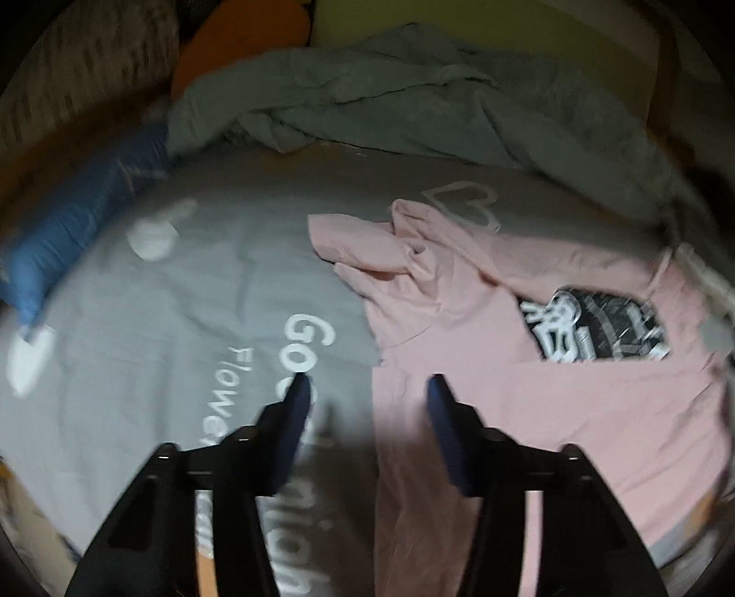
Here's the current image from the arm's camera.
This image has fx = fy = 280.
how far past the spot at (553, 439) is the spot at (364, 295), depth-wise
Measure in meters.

About 0.078 m.

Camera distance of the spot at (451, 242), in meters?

The spot at (451, 242) sits about 0.246 m away.

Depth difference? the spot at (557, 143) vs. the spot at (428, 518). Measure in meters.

Estimated 0.242 m.

